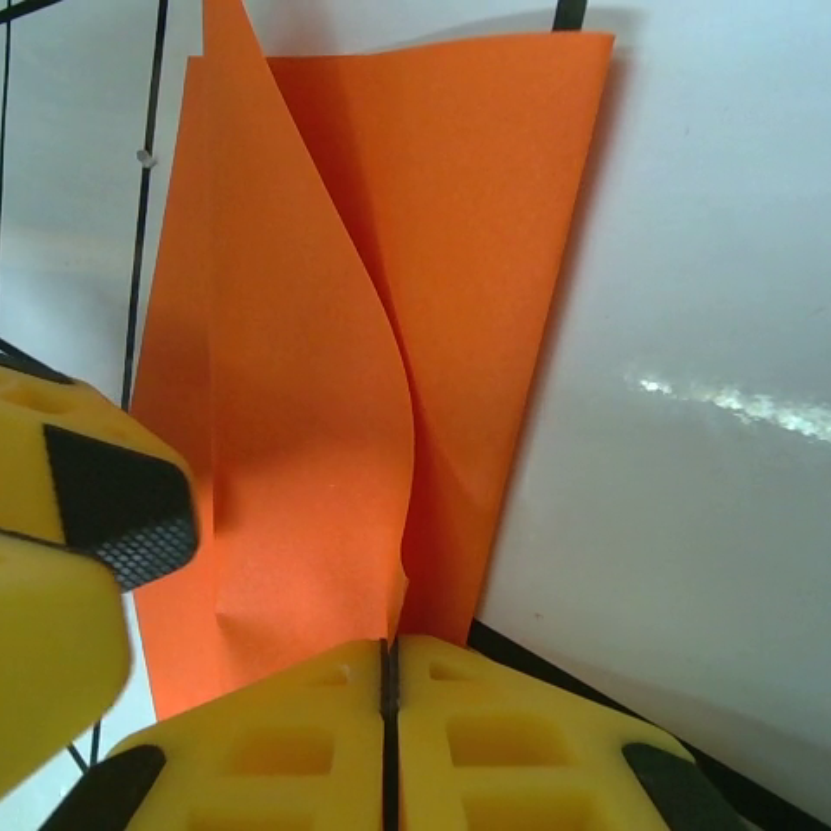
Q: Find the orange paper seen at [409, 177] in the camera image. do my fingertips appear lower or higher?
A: Lower.
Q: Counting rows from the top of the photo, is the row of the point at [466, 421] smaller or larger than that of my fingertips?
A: Smaller.
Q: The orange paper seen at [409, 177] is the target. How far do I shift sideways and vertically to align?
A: Right by 2mm, up by 61mm.
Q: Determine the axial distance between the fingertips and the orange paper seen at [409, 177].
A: 26mm.
